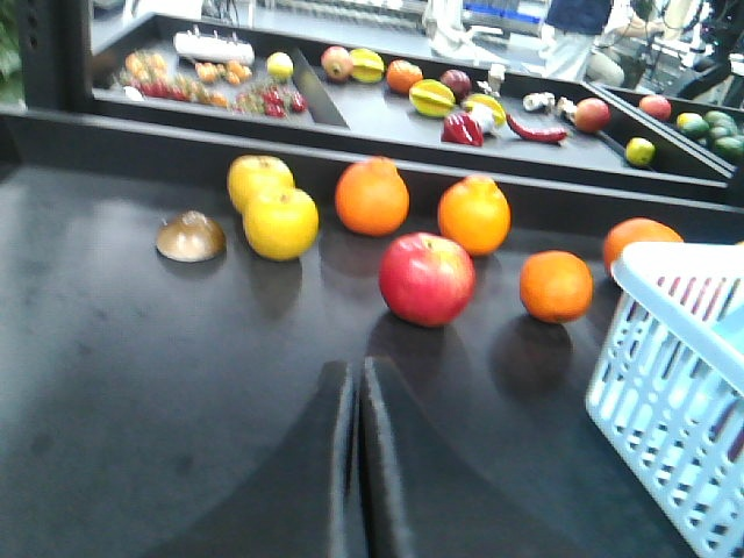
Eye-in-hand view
Operator: Report the vector from the camera to the loose red apple as three numbers in cm, with axes x right, y down, z forward.
Robot: [6.7, 1.8, 54.7]
